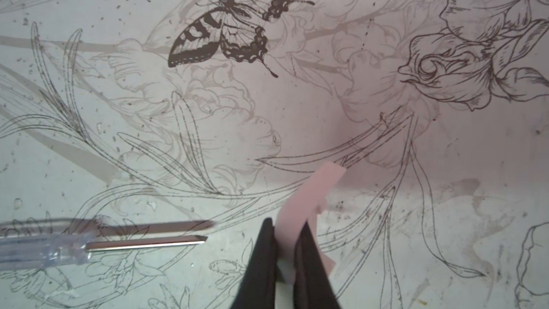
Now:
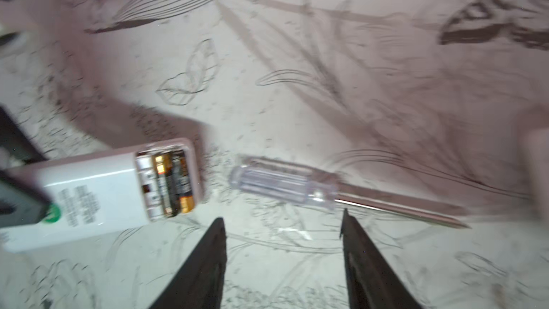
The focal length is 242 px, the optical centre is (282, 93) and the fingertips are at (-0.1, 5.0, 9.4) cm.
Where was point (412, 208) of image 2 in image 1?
[166, 234]
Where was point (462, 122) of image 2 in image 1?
[198, 140]
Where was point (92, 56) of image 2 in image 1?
out of view
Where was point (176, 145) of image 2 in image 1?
out of view
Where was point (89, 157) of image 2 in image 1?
out of view
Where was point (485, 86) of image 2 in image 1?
[211, 102]
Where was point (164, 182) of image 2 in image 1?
out of view
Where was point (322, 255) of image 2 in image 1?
[93, 308]
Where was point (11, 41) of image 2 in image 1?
out of view
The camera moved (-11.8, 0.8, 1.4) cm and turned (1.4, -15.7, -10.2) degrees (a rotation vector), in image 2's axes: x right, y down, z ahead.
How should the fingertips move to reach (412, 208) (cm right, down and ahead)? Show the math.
Match in image 1: (166, 234)
Lens distortion: small
Without the rotation = (166, 234) rotated by (-1.4, 15.7, 10.2) degrees = (218, 212)
Shift in x = 218 − 412 = -194 px
Pixels from centre = 218 − 282 = -64 px
Depth = (focal length × move right − pixels from centre × move ahead) / shift = (242 × (-11.8) − (-64) × 1.4) / (-194) = (-2855.6 − (-89.6)) / (-194) = -2766 / (-194) = 14.3 cm
Right of the camera ≈ 7.7 cm
Down from the camera ≈ 6.3 cm
From the fingertips = (right, down, depth) − fingertips = (7.7, 6.3, 14.3) − (-0.1, 5.0, 9.4) = (7.8, 1.3, 4.9) cm
Between the fingers? no
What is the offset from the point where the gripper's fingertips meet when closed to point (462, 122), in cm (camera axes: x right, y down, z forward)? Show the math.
Match in image 1: (198, 140)
Lens distortion: small
Without the rotation = (198, 140) rotated by (-1.4, 15.7, 10.2) degrees = (260, 134)
Shift in x = 260 − 462 = -202 px
Pixels from centre = 260 − 282 = -22 px
Depth = (focal length × move right − pixels from centre × move ahead) / shift = (242 × (-11.8) − (-22) × 1.4) / (-202) = (-2855.6 − (-30.8)) / (-202) = -2824.8 / (-202) = 14.0 cm
Right of the camera = (x − centre x) × depth / focal length = (462 − 282) × 14.0 / 242 = 10.4 cm
Down from the camera = (y − centre y) × depth / focal length = (122 − 93) × 14.0 / 242 = 1.7 cm
From the fingertips = (right, down, depth) − fingertips = (10.4, 1.7, 14.0) − (-0.1, 5.0, 9.4) = (10.5, -3.3, 4.6) cm
Between the fingers? no
